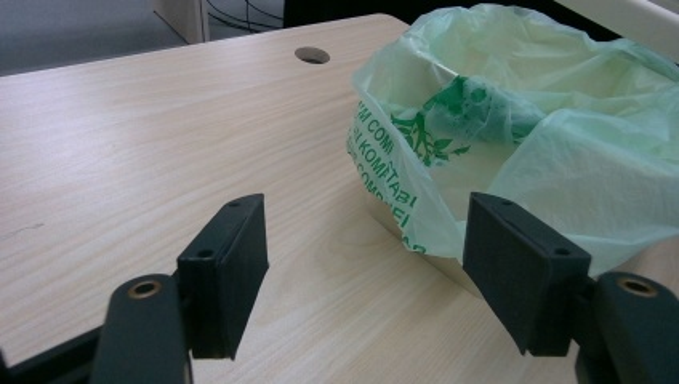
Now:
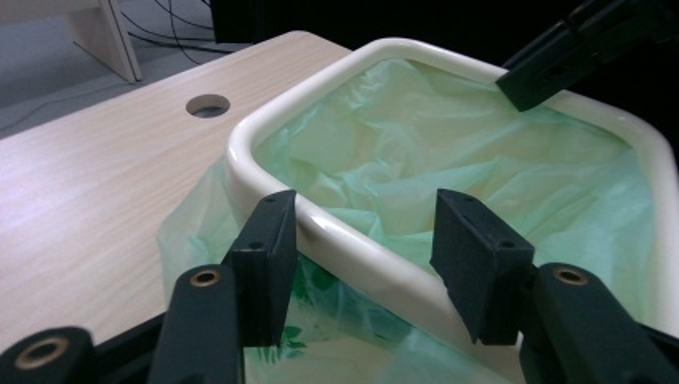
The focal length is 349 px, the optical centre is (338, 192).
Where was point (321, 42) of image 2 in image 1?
[403, 25]
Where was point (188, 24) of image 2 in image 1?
[259, 12]
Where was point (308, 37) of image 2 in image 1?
[392, 20]
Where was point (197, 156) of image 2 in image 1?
[307, 87]
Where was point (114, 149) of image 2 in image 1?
[242, 71]
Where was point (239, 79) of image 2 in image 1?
[337, 40]
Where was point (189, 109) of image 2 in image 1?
[297, 55]
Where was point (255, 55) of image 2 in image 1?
[349, 26]
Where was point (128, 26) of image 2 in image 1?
[204, 4]
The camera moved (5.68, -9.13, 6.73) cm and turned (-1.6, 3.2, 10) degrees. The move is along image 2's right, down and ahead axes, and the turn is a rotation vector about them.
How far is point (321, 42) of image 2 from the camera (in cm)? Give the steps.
In image 1: (403, 25)
Lens distortion: small
With the camera's turn undone = (403, 25) rotated by (1.6, -3.2, -10) degrees = (353, 7)
Parallax in y = 7 - 42 = -35 px
Pixels from centre = 7 - 192 = -185 px
Depth = (focal length * move down - pixels from centre * move ahead) / parallax = (349 * (-9.13) - (-185) * 6.73) / (-35) = (-3186.37 - (-1245.05)) / (-35) = -1941.32 / (-35) = 55.5 cm
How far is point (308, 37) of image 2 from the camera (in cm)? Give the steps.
In image 1: (392, 20)
Lens distortion: small
With the camera's turn undone = (392, 20) rotated by (1.6, -3.2, -10) degrees = (341, 3)
Parallax in y = 3 - 37 = -34 px
Pixels from centre = 3 - 192 = -189 px
Depth = (focal length * move down - pixels from centre * move ahead) / parallax = (349 * (-9.13) - (-189) * 6.73) / (-34) = (-3186.37 - (-1271.97)) / (-34) = -1914.4 / (-34) = 56.3 cm
